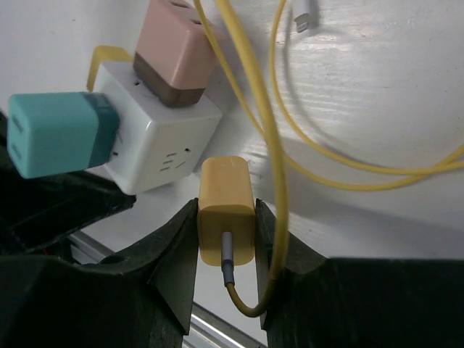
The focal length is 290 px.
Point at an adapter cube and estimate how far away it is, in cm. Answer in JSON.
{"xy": [175, 59], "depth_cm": 14.7}
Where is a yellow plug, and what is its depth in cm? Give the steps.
Position in the image: (226, 204)
Opposite edges: (199, 210), (254, 210)
Size in the image = 254 - 199 = 55 px
Physical size ~ 2.4 cm
Depth = focal length * physical size / size in the image = 290 * 2.4 / 55 = 12.7 cm
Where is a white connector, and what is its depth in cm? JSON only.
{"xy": [162, 141], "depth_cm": 16.4}
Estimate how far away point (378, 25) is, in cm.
12.9
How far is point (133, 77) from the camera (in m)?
0.166
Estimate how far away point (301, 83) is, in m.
0.157
